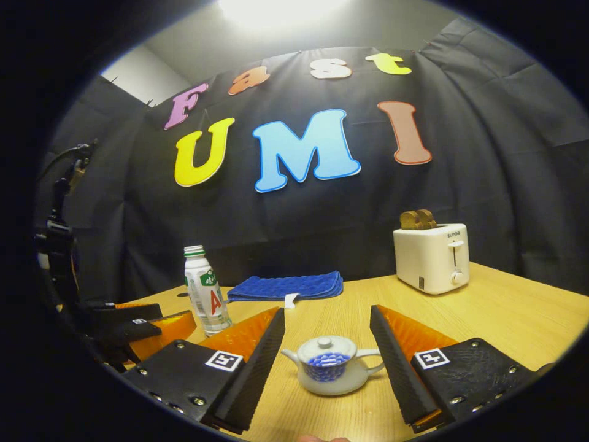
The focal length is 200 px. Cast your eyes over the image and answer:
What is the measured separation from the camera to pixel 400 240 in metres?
0.453

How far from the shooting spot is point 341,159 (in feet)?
1.972

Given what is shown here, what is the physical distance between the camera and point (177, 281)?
0.697 metres

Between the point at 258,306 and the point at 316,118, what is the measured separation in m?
0.718

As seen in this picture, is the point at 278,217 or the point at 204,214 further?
the point at 204,214

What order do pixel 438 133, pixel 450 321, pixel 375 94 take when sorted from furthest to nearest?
pixel 375 94 > pixel 438 133 > pixel 450 321

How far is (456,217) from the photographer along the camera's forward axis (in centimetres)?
50.3

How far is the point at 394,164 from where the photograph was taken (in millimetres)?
568

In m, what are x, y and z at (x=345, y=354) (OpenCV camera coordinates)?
(0.038, 0.128, 0.125)

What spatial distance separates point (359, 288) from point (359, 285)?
3.5cm

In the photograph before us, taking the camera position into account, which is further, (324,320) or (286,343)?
(324,320)

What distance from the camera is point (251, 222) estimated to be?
0.668m

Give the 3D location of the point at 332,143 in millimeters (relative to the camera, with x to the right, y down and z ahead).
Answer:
(120, -301, 612)

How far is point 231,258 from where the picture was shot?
687 mm

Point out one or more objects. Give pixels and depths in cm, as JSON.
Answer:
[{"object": "teapot", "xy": [329, 365], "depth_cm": 11.5}, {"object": "bottle", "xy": [207, 298], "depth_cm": 26.2}]

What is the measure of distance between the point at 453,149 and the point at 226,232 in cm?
91.5

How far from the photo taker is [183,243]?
2.388 feet

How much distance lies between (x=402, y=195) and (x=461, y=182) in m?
0.249
